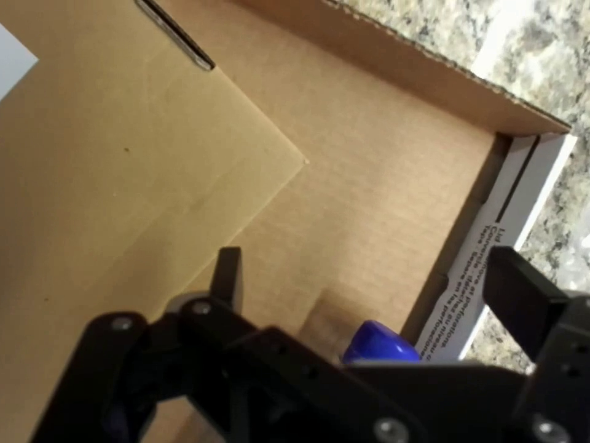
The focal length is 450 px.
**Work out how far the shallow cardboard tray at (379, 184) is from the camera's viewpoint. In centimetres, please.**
23.5

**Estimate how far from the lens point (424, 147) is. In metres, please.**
0.235

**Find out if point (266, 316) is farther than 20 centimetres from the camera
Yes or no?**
yes

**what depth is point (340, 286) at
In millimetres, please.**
240

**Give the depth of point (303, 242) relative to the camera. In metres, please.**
0.235

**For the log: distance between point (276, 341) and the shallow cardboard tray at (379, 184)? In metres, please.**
0.155

